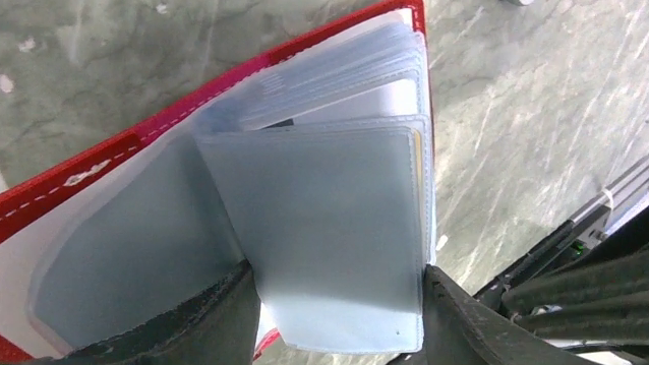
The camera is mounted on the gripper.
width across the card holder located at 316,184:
52 millimeters
